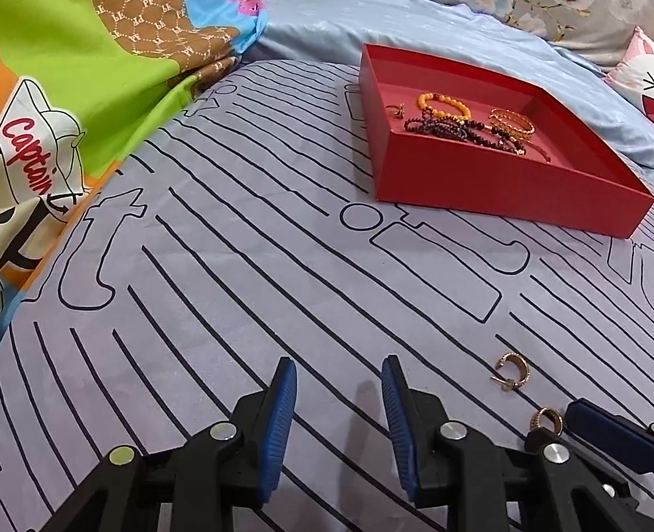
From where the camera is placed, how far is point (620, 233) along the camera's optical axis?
0.704 ft

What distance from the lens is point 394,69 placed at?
349 millimetres

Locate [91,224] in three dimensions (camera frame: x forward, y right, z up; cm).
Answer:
(17.7, -14.5, 2.6)

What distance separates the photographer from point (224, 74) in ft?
1.302

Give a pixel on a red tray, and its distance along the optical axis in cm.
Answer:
[507,180], 19.1 cm

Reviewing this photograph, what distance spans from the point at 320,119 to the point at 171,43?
231 millimetres

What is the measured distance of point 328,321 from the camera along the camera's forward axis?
15.3cm

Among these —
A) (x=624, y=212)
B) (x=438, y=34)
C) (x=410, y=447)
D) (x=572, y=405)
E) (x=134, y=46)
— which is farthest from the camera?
(x=438, y=34)

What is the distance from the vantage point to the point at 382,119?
196 mm

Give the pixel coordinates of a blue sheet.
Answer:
[315, 22]

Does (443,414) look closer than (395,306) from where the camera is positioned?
Yes

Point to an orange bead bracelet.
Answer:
[442,104]

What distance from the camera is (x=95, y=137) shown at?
241mm

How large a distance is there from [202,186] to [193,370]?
12.4 centimetres

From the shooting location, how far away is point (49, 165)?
0.201 metres

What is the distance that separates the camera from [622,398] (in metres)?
0.131

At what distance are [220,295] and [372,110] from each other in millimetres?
181

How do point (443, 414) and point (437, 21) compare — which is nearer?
point (443, 414)

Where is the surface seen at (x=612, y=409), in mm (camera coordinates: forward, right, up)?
(127, 153, -76)

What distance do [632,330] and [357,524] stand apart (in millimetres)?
211
